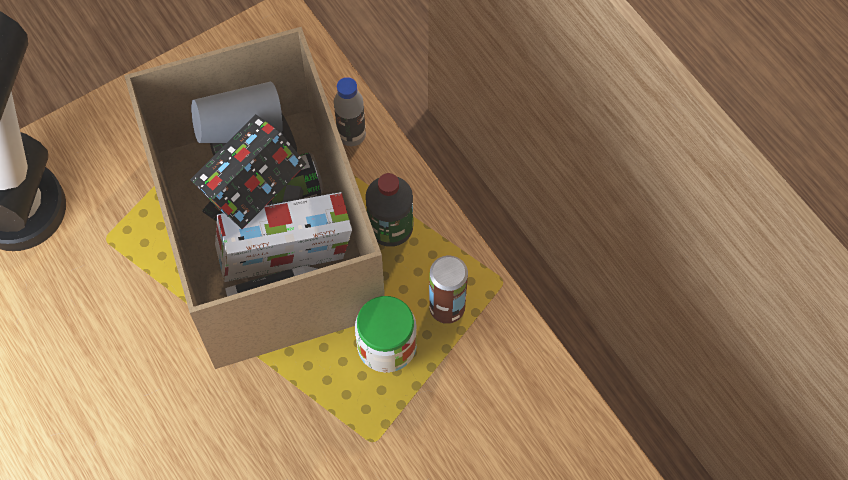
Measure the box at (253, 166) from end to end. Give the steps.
Actual span ≈ 13.0 cm
Edges: (215, 205), (283, 136)
Span in pixels = √((283 - 215)² + (205 - 136)²) = 97 px
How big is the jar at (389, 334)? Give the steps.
Actual span ≈ 8.4 cm
Edges: (356, 334), (416, 334)
Span in pixels = 416 - 356 = 60 px
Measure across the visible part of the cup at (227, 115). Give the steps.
Actual span ≈ 12.0 cm
Edges: (193, 121), (280, 106)
Span in pixels = √((280 - 193)² + (121 - 106)²) = 88 px
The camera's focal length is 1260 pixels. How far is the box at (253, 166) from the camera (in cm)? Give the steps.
Distance = focal length × actual span / span in pixels = 1260 × 13.0 / 97 = 168.9 cm
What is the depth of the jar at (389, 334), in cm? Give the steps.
Distance = focal length × actual span / span in pixels = 1260 × 8.4 / 60 = 176.4 cm
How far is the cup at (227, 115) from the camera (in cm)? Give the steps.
Distance = focal length × actual span / span in pixels = 1260 × 12.0 / 88 = 171.8 cm
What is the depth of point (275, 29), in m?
2.071
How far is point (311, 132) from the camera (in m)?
1.983
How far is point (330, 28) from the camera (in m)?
2.880
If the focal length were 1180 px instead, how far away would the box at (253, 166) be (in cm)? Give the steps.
Distance = focal length × actual span / span in pixels = 1180 × 13.0 / 97 = 158.1 cm
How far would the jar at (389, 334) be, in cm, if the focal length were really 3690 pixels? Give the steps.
Distance = focal length × actual span / span in pixels = 3690 × 8.4 / 60 = 516.6 cm
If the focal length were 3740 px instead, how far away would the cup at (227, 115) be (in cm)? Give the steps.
Distance = focal length × actual span / span in pixels = 3740 × 12.0 / 88 = 510.0 cm
